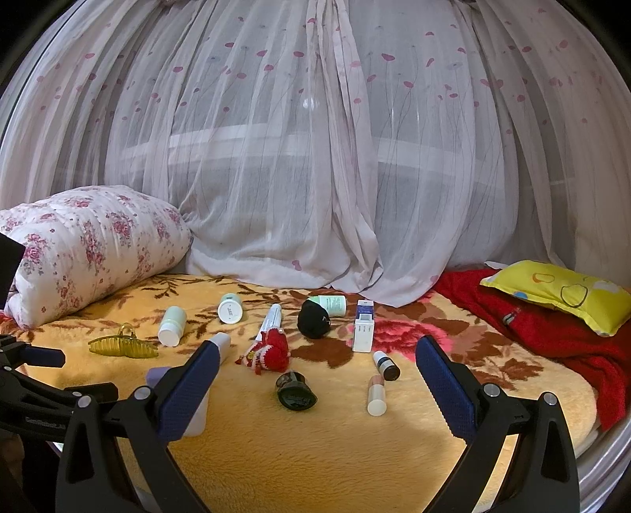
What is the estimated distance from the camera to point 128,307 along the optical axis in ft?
1.325

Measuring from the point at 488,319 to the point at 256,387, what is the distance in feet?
1.717

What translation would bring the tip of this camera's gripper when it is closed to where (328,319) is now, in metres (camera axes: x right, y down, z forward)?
(0.018, 0.043, 0.291)

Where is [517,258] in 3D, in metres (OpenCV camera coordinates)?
(0.680, -0.052, 0.616)

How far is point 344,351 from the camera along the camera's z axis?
0.374 meters

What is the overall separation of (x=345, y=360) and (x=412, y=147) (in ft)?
2.104

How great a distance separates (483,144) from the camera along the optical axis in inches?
22.22

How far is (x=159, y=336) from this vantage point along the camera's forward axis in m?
0.309

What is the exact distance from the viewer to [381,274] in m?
0.685

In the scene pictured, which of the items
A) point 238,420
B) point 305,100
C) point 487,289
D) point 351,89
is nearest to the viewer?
point 238,420

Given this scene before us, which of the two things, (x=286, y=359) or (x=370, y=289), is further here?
(x=370, y=289)

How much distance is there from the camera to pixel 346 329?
17.90 inches

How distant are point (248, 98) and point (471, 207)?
31.46 inches

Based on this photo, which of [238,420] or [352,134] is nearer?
[238,420]

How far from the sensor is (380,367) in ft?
0.991

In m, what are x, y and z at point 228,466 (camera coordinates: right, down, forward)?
(-0.062, 0.135, 0.121)

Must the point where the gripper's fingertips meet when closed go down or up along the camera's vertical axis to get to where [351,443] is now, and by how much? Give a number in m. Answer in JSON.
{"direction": "down", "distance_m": 0.094}

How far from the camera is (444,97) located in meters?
0.558

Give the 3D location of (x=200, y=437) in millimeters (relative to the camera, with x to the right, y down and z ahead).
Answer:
(-91, 127, 140)

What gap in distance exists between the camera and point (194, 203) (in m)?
0.734

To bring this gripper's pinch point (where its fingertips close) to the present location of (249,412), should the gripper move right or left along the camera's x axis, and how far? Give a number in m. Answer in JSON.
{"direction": "left", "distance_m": 0.061}

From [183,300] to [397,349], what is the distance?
1.557 ft

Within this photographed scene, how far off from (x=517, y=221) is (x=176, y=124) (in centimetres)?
123.8

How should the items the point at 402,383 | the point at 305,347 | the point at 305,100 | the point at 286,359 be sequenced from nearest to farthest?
the point at 402,383
the point at 286,359
the point at 305,347
the point at 305,100

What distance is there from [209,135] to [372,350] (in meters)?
0.788

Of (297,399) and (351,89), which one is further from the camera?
(351,89)

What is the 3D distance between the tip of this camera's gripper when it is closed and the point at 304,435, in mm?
98
